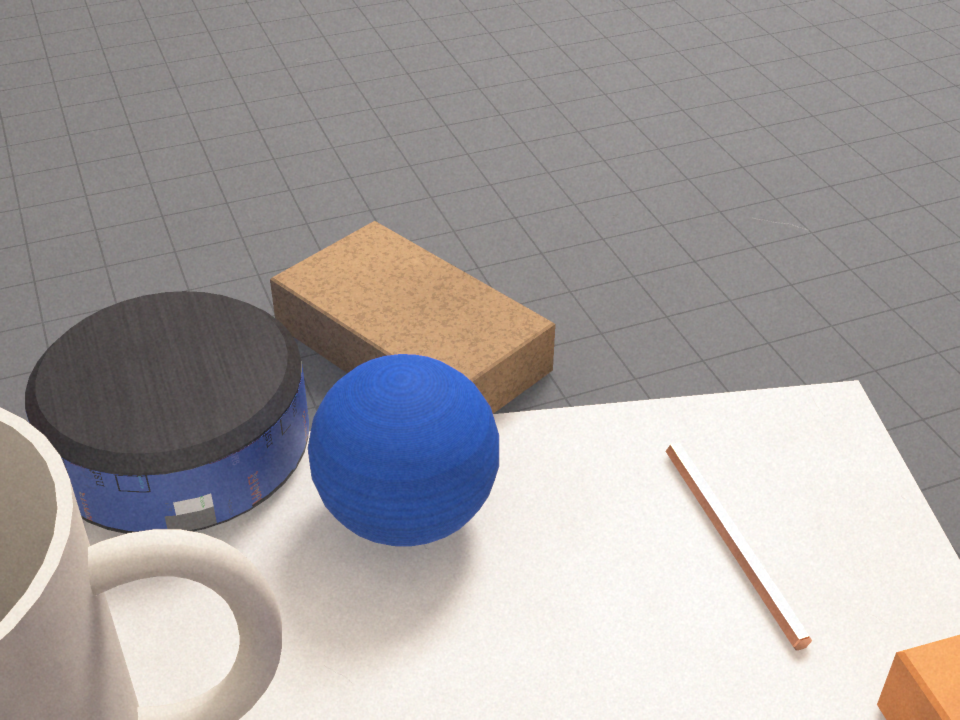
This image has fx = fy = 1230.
Of the spot at (292,51) and the can at (172,410), the one sitting further away is the spot at (292,51).
The distance between the lens and the ball at (404,450) is 33.5 cm.
Of the spot at (90,685) and the box at (411,313), the camera is closer to the spot at (90,685).
In camera coordinates, the spot at (489,564) has a depth of 36.7 cm.
